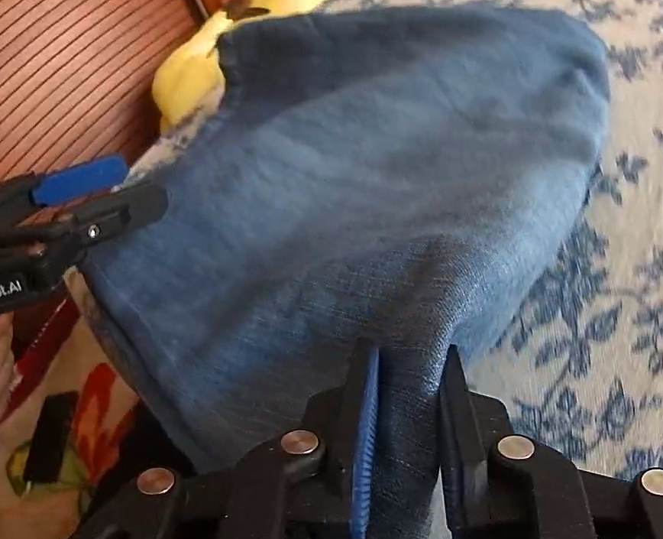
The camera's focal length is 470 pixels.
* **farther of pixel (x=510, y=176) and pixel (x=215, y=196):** pixel (x=215, y=196)
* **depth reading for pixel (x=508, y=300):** 14.8 cm
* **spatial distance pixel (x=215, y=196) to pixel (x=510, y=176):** 14.1 cm
